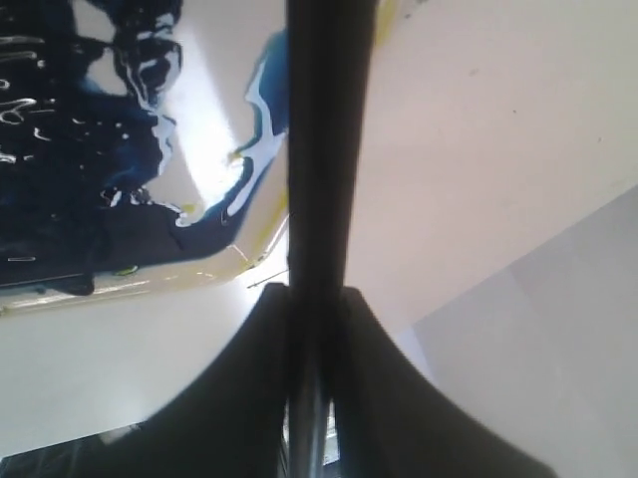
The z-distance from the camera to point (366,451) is 7 cm.
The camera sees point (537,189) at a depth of 31 cm.
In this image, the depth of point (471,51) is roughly 17 cm.
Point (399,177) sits 23 cm from the camera.
